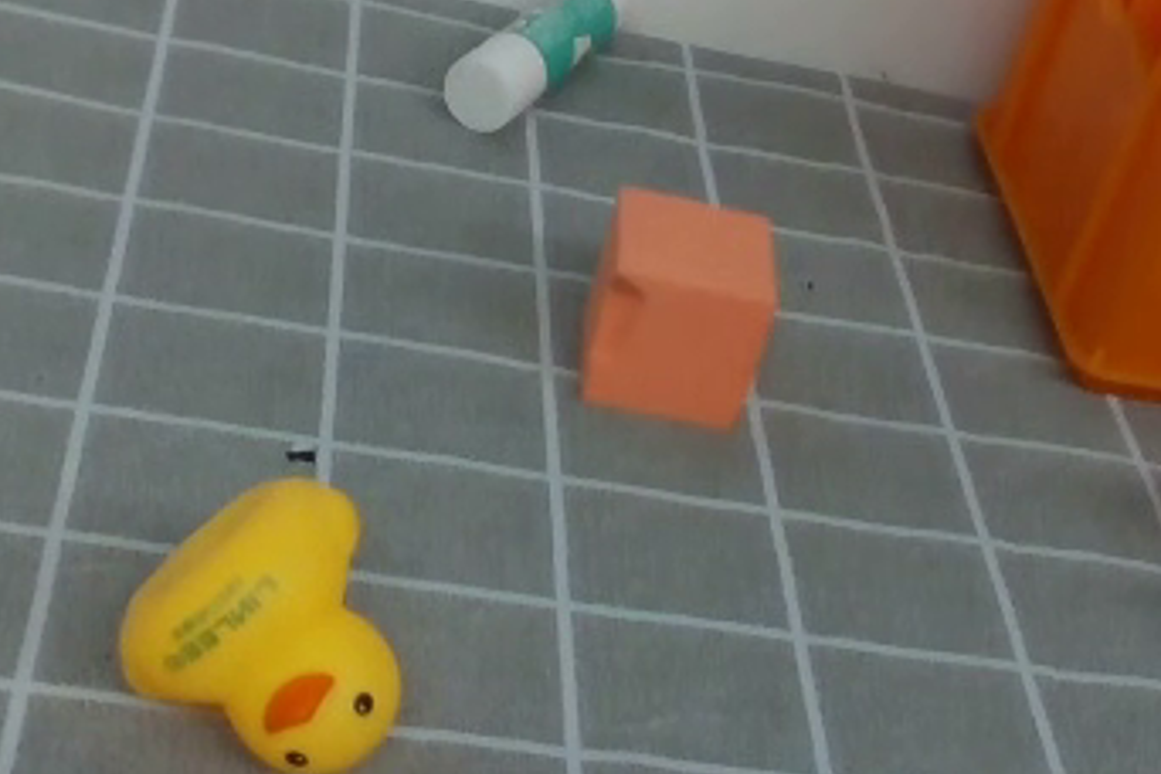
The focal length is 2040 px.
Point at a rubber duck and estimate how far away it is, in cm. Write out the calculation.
Position in the image: (235, 626)
Edges: (171, 555), (400, 682)
Size in the image = √((400 - 171)² + (682 - 555)²) = 262 px
Actual size ≈ 4.5 cm
Distance from the camera = focal length · actual size / size in the image = 2040 · 4.5 / 262 = 35.0 cm
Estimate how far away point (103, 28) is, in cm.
54.3
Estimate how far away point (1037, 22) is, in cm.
57.3
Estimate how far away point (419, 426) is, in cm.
44.3
